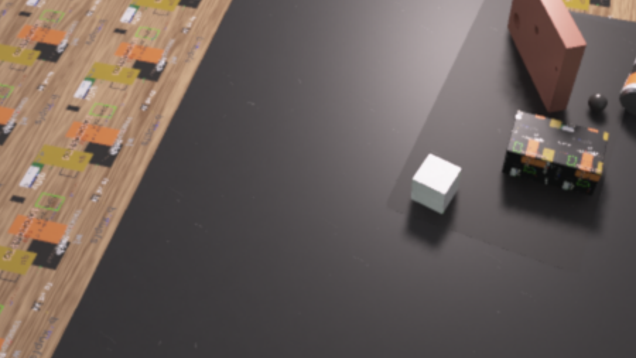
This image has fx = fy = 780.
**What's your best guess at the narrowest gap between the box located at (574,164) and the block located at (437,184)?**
6.5 cm

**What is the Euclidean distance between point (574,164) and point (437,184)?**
17.7 cm

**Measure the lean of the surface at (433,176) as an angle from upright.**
90°

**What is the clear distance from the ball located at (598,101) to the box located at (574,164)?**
6.9 cm

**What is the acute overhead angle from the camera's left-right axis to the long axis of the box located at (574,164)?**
20°

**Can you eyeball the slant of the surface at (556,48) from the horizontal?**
90°

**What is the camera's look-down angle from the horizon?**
55°

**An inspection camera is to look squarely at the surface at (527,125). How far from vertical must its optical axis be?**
0°

